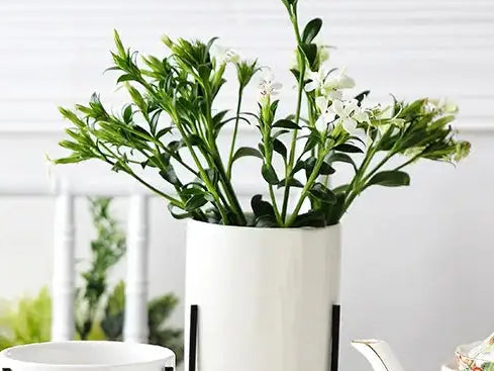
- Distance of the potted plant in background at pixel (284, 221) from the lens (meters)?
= 1.013
